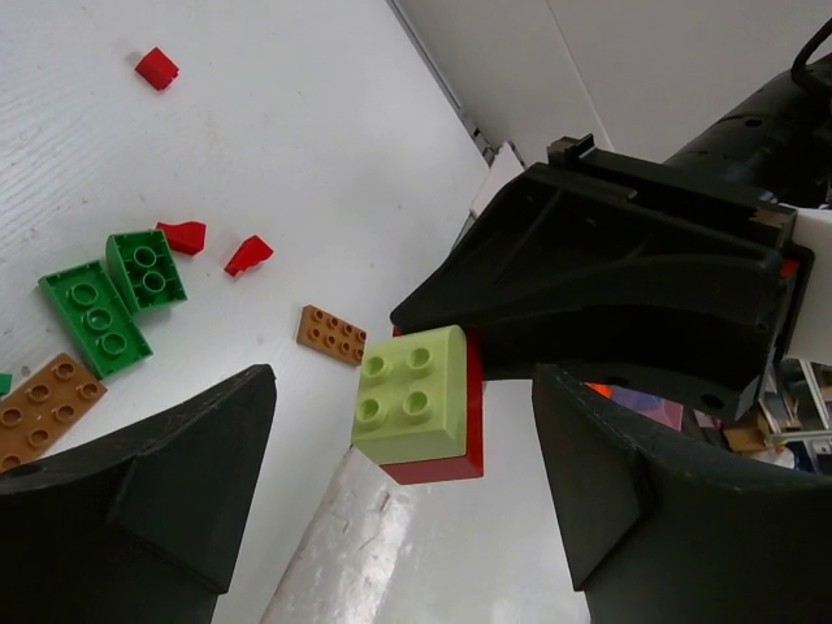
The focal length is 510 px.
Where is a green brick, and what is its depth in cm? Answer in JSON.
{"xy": [411, 406], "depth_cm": 15.6}
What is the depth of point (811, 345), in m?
0.167
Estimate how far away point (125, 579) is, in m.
0.076
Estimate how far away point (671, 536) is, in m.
0.066
